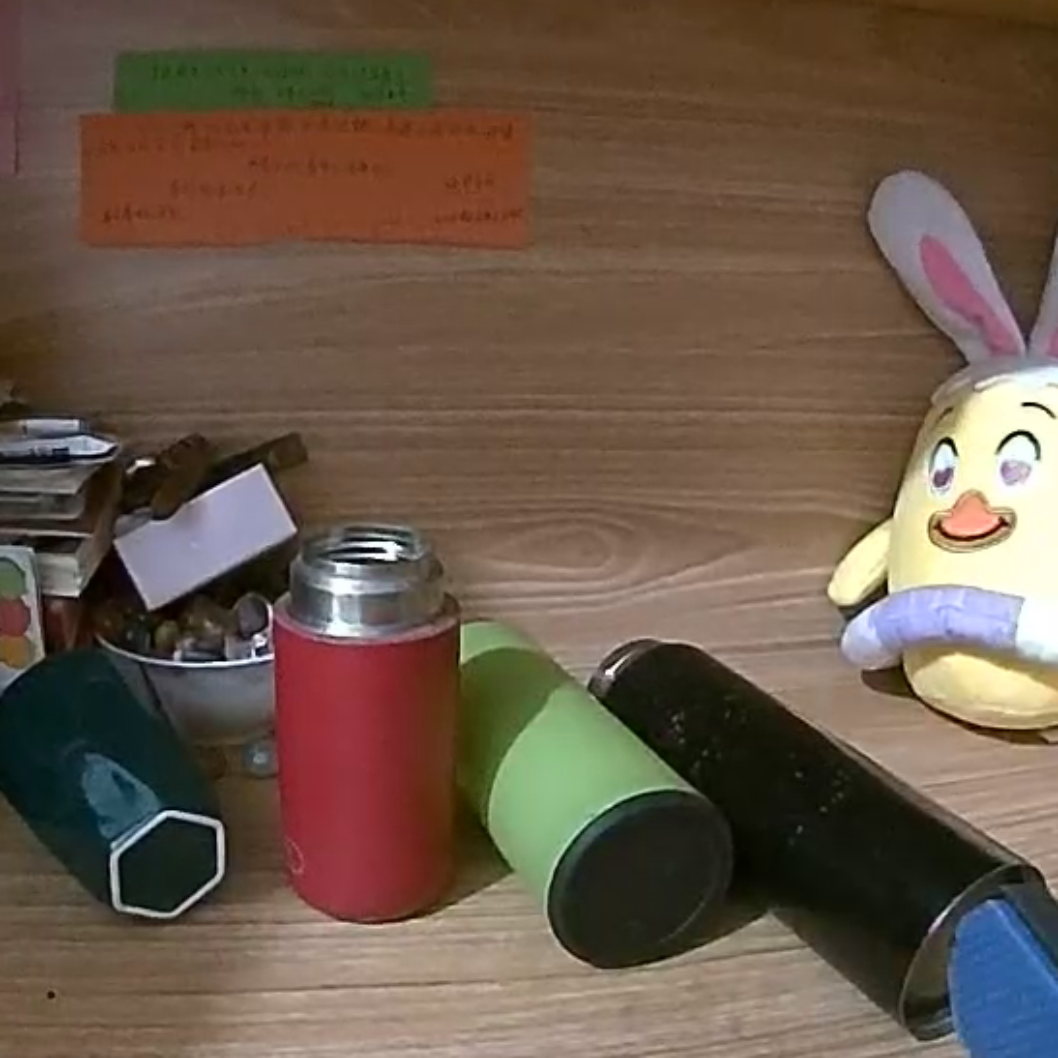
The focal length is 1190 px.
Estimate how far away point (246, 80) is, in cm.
51.4
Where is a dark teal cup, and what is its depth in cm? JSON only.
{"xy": [95, 776], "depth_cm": 38.5}
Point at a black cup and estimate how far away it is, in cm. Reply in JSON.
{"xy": [801, 832], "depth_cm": 37.0}
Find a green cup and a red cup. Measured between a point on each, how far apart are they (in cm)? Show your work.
Green cup: at (588, 792), depth ~ 37.3 cm
Red cup: at (362, 753), depth ~ 38.1 cm
Difference across the image ~ 7.3 cm
Depth difference = 38.1 - 37.3 = 0.8 cm
Straight-line distance = sqrt(difference across the image**2 + depth difference**2) = sqrt(7.3**2 + 0.8**2) = 7.3 cm
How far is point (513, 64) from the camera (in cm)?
53.0
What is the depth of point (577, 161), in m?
0.551
